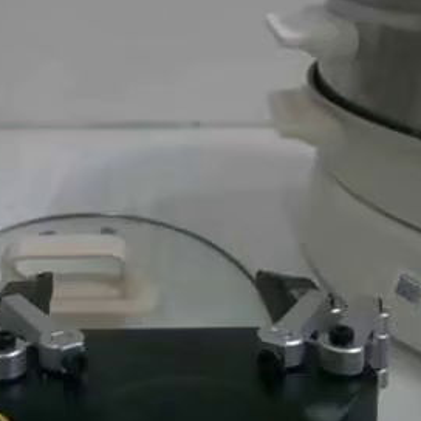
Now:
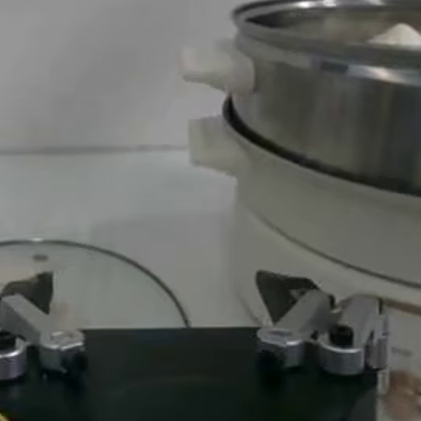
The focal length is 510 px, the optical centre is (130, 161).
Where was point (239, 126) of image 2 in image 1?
[328, 93]
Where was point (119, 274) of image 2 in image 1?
[187, 249]
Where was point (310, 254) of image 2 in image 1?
[409, 231]
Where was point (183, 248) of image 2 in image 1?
[250, 224]
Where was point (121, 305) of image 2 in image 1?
[193, 280]
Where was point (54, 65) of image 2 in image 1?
[109, 36]
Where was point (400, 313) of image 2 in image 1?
out of view
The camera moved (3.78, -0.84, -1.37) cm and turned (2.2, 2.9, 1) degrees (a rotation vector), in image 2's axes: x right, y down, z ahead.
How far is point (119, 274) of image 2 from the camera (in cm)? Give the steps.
Same point in image 1: (187, 249)
Lens distortion: small
With the camera's turn undone = (187, 249) rotated by (-2.2, -2.9, -1) degrees = (163, 268)
Disparity in x = 163 - 119 = 44 px
Pixels from centre = 163 - 130 = 33 px
Depth = (focal length * move right - pixels from centre * move ahead) / disparity = (510 * 3.78 - 33 * (-1.37)) / 44 = (1927.8 - (-45.21)) / 44 = 1973.01 / 44 = 44.8 cm
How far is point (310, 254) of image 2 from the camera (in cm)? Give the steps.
Same point in image 1: (409, 231)
Lens distortion: small
With the camera's turn undone = (409, 231) rotated by (-2.2, -2.9, -1) degrees = (379, 244)
Disparity in x = 379 - 310 = 69 px
Pixels from centre = 379 - 130 = 249 px
Depth = (focal length * move right - pixels from centre * move ahead) / disparity = (510 * 3.78 - 249 * (-1.37)) / 69 = (1927.8 - (-341.13)) / 69 = 2268.93 / 69 = 32.9 cm
